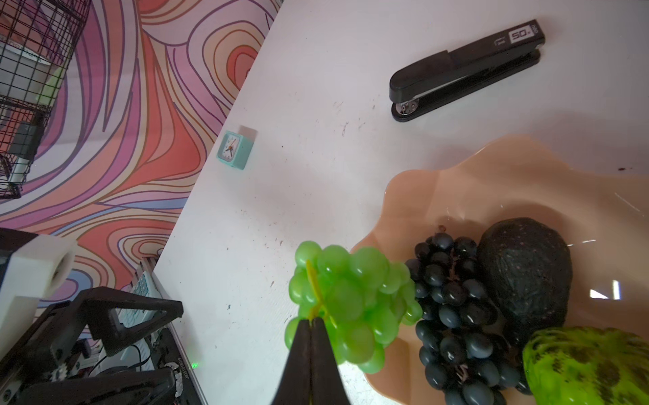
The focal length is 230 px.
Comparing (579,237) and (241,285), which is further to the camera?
(241,285)

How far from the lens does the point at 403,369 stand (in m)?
0.218

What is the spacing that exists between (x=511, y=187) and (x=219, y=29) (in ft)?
1.955

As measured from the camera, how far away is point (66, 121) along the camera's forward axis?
16.05 inches

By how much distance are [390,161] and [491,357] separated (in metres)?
0.215

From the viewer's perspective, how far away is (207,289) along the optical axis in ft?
1.487

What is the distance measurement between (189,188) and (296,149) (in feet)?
1.247

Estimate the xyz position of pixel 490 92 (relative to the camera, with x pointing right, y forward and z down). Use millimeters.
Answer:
(207, 263, -119)

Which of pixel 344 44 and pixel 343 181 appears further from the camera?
pixel 344 44

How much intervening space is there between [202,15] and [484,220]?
23.73 inches

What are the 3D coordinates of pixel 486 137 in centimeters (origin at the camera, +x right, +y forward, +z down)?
(19.7, 25.6, -6.8)

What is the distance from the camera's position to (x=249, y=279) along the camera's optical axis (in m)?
0.399

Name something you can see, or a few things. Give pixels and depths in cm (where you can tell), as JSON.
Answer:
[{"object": "black stapler", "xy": [466, 70], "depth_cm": 24.6}, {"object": "peach-pink fruit bowl", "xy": [492, 182], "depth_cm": 20.9}, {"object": "dark avocado", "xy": [526, 273], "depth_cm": 17.2}, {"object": "lime-green round fruit", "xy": [590, 365]}]

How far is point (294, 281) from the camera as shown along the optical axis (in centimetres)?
12.7

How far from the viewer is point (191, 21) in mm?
463

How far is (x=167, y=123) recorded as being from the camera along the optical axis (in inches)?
20.34

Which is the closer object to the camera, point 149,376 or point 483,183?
point 149,376

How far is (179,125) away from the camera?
1.755 ft
